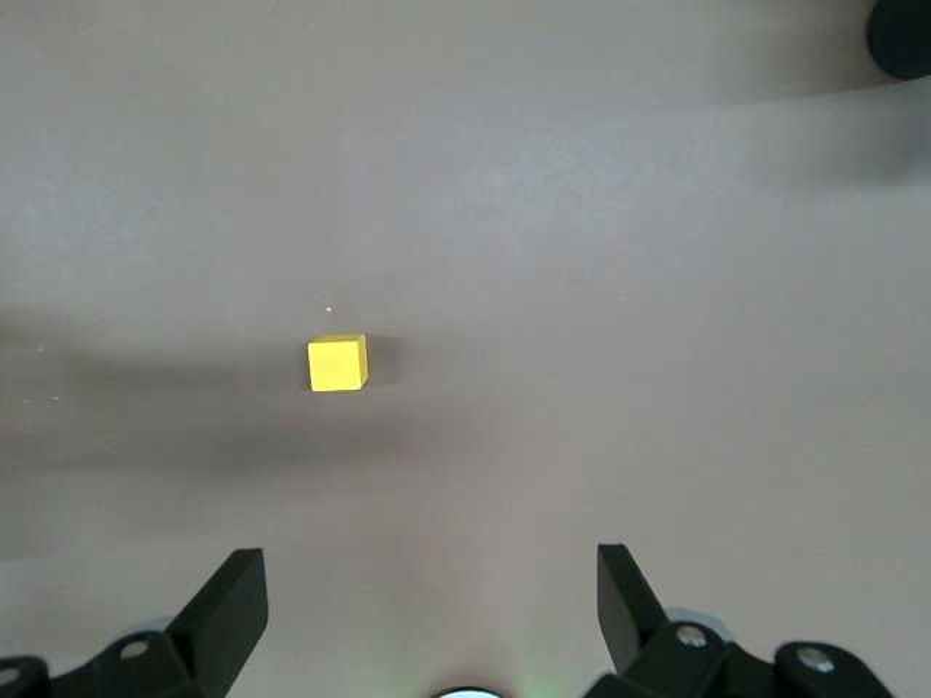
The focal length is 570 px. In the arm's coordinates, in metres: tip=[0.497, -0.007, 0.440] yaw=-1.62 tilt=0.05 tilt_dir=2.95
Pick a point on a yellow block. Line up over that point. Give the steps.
Yellow block: at (338, 356)
Where the gripper would land: (457, 339)
Gap right in the picture ≈ -0.114 m
Gap up in the picture ≈ -0.008 m
Picture right, in the arm's axes = (cos(yaw), sin(yaw)) = (cos(-1.62), sin(-1.62)) = (-0.049, -0.999)
Picture up, in the arm's axes = (-sin(yaw), cos(yaw)) = (0.999, -0.049)
Move = gap right × picture right + gap up × picture up = -0.114 × (-0.049, -0.999) + (-0.008) × (0.999, -0.049) = (-0.002, 0.114) m
Goal = tip + move = (0.497, -0.007) + (-0.002, 0.114) = (0.495, 0.107) m
Length of the move = √((-0.002)² + 0.114²) = 0.114 m
Lined up to begin with (within 0.02 m)? 0.114 ≥ 0.02, so no
